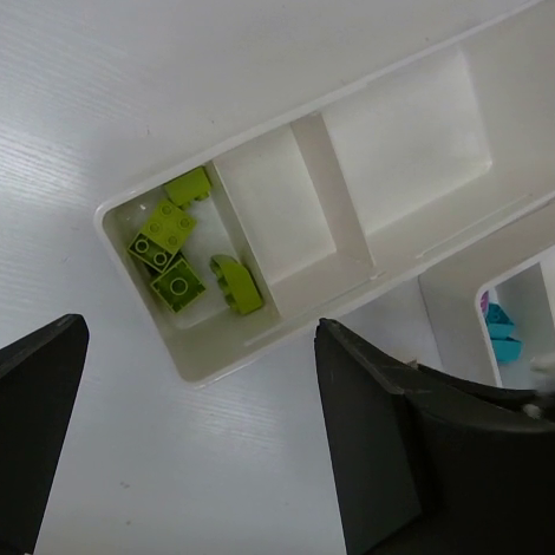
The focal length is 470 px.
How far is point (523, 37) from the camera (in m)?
0.36
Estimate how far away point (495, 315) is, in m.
0.45
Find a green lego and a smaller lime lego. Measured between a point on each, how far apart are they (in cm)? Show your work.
Green lego: at (239, 288), depth ≈ 37.1 cm
Smaller lime lego: at (178, 286), depth ≈ 35.7 cm
Offset across the image ≈ 4.7 cm
Depth offset = 37.1 − 35.7 = 1.4 cm
Straight-line distance = √(offset across the image² + depth offset²) = √(4.7² + 1.4²) = 4.9 cm
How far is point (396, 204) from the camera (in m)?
0.43
